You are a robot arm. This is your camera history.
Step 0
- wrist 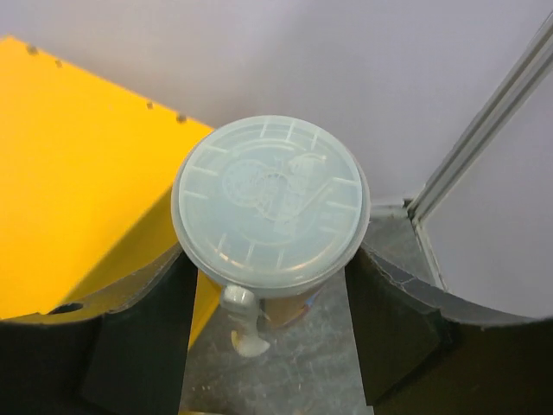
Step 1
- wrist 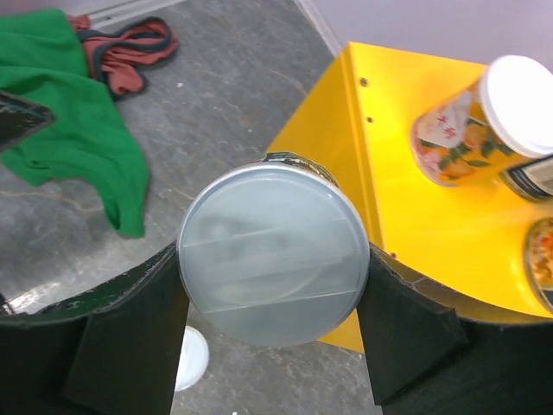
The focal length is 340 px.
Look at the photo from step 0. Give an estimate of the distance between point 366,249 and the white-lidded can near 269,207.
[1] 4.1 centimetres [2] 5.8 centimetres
1
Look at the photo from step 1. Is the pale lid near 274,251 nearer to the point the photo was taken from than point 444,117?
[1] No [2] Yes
2
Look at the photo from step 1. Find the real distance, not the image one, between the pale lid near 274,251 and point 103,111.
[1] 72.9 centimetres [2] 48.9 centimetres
2
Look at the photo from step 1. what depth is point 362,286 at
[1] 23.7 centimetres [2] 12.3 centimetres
2
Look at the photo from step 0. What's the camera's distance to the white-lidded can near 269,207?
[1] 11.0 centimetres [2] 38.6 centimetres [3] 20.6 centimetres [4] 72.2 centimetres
1
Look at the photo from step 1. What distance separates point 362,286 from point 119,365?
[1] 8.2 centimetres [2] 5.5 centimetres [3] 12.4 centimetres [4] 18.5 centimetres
1
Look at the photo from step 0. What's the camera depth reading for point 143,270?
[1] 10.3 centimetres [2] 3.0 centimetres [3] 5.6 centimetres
1
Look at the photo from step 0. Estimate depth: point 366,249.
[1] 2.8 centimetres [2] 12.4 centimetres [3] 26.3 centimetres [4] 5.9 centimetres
2
